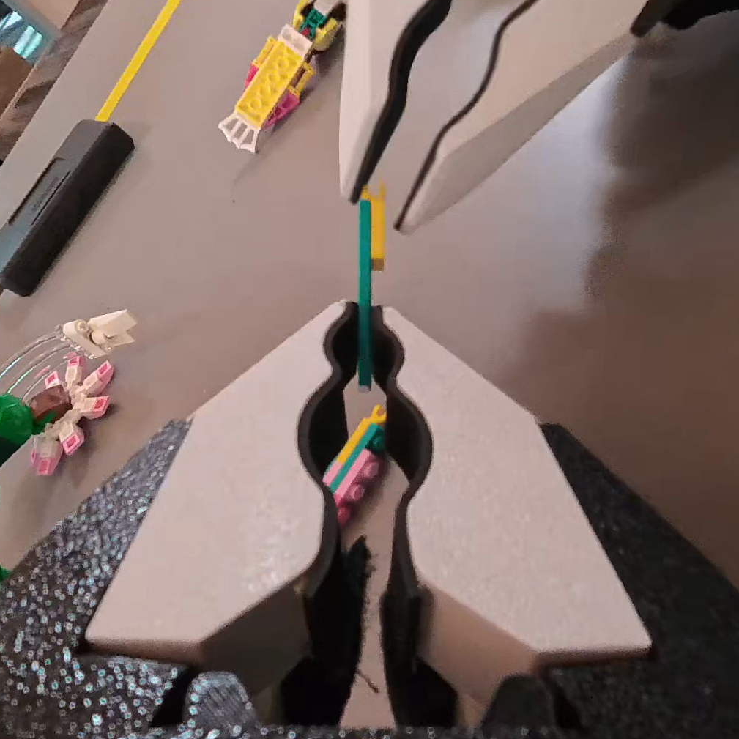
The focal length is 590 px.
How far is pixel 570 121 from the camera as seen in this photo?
0.205 meters

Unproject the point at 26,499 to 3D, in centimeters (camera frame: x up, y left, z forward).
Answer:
(-6.3, 16.6, 28.3)

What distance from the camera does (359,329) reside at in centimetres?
13.6

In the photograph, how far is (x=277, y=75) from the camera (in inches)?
11.80

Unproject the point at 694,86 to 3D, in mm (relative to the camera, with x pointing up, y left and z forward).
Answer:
(88, -101, 184)

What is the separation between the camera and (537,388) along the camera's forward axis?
168mm

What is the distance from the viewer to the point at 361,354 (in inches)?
5.32

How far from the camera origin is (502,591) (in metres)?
0.070

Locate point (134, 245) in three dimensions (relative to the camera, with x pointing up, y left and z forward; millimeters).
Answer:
(71, 136, 339)

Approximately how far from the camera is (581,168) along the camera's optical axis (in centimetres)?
19.4

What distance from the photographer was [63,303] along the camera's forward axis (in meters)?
0.357

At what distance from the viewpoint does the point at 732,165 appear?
166 mm
